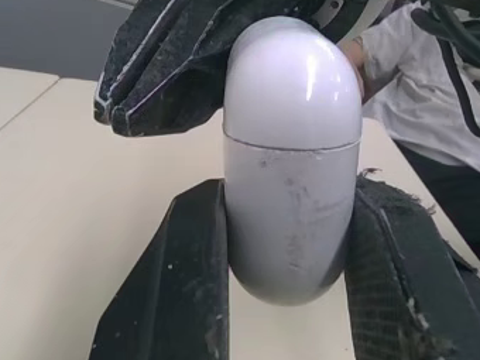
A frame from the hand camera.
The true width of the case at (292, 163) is 2.0 cm.
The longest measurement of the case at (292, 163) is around 4.4 cm.
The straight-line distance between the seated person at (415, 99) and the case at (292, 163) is 98.3 cm.
